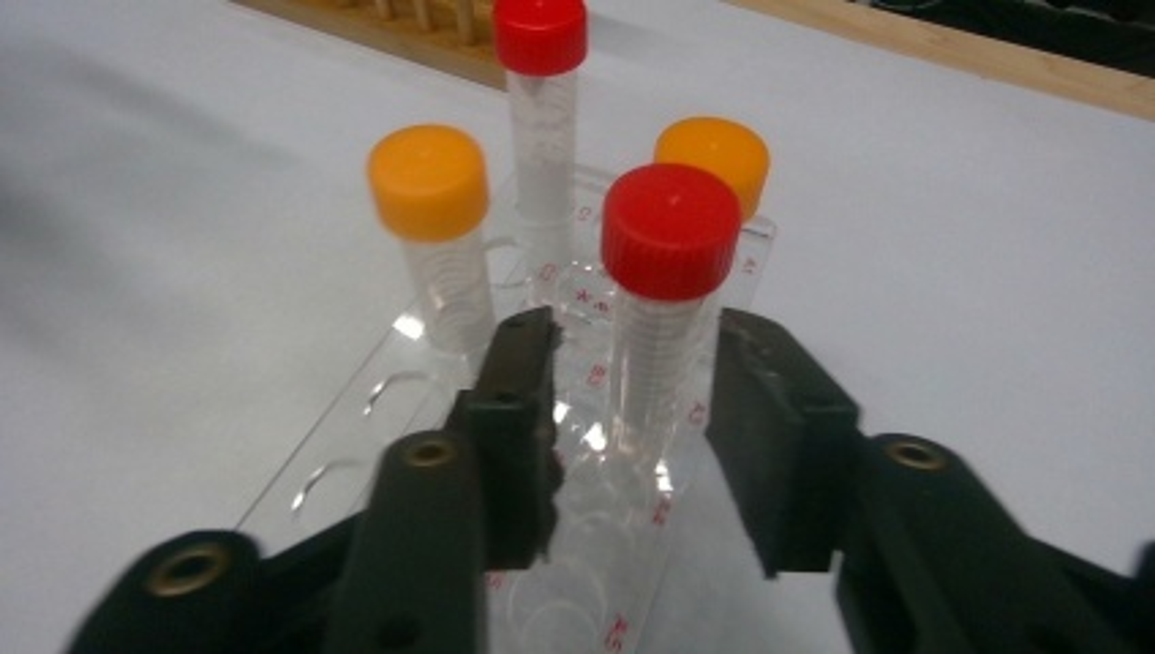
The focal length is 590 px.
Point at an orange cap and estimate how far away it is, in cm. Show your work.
Position in the image: (426, 162)
Opposite edges: (371, 183), (486, 183)
Size in the image = 486 - 371 = 115 px
Actual size ≈ 2.0 cm
Depth = focal length × actual size / size in the image = 590 × 2.0 / 115 = 10.3 cm
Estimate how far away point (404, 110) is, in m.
0.318
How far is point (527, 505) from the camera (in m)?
0.078
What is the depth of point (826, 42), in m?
0.366
